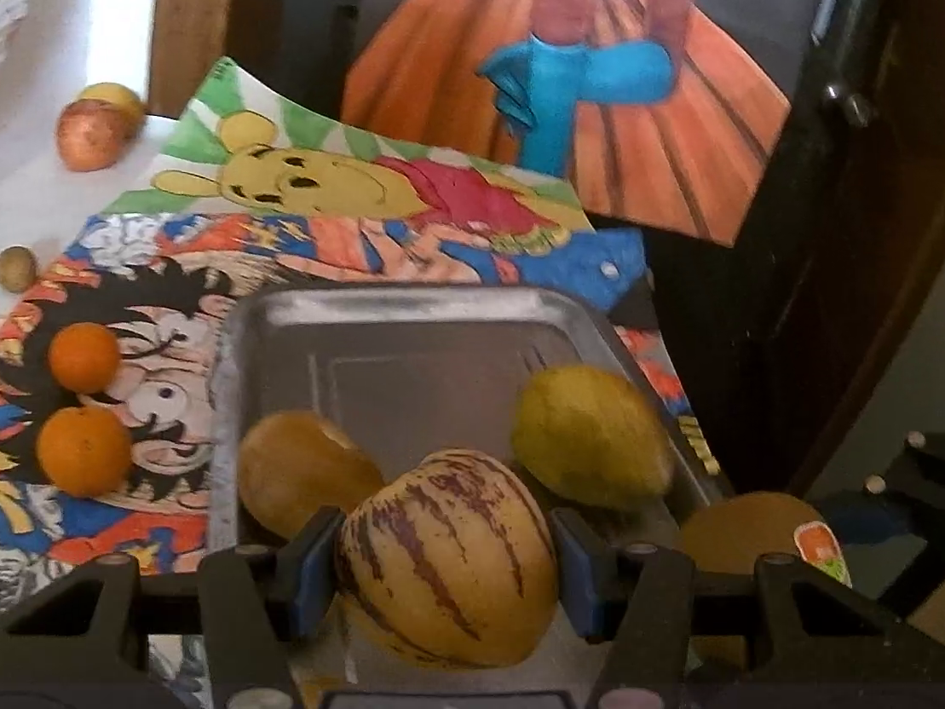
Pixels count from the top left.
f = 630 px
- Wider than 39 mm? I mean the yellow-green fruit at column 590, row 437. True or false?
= true
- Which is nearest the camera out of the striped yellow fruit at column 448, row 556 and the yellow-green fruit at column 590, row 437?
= striped yellow fruit
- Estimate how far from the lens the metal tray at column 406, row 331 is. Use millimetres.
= 334
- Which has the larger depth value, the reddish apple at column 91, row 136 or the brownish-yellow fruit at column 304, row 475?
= reddish apple
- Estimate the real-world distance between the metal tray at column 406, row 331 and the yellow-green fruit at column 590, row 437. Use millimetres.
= 136
